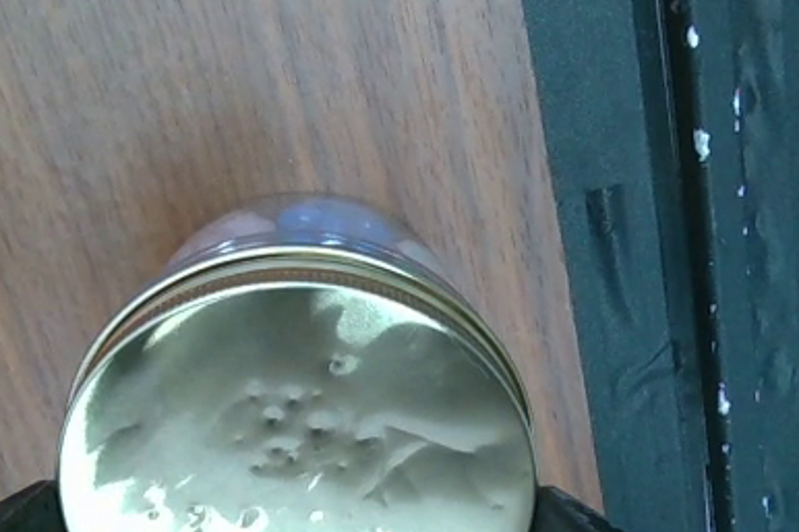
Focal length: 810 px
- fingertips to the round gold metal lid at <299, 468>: 22 millimeters
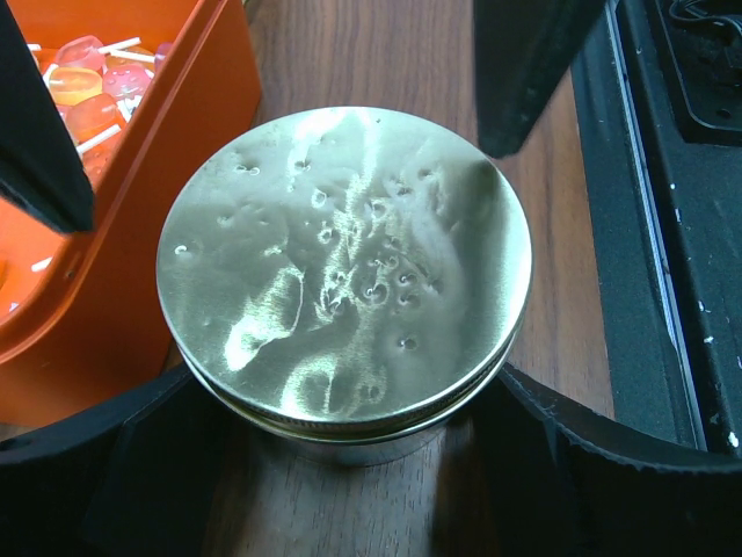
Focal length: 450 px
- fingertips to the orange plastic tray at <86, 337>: 75 millimeters
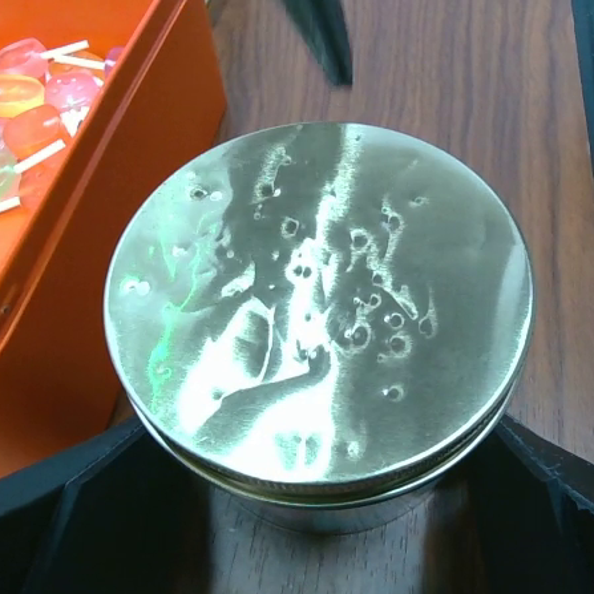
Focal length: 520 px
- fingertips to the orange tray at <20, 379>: 76 millimeters
